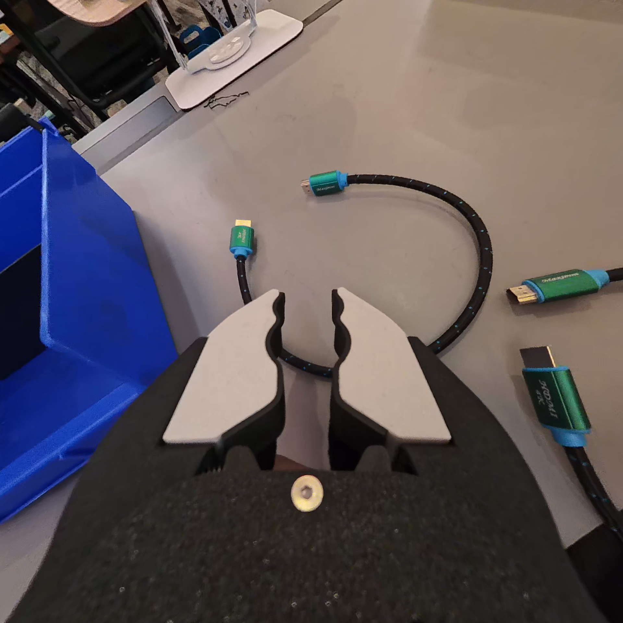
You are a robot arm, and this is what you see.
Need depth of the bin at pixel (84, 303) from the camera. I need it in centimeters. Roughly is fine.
15
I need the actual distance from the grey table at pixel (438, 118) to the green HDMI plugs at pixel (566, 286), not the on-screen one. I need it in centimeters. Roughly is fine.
19
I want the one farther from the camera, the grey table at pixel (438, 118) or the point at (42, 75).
point at (42, 75)
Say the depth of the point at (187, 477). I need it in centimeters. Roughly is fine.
5
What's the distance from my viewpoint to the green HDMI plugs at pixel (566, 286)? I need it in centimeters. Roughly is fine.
14
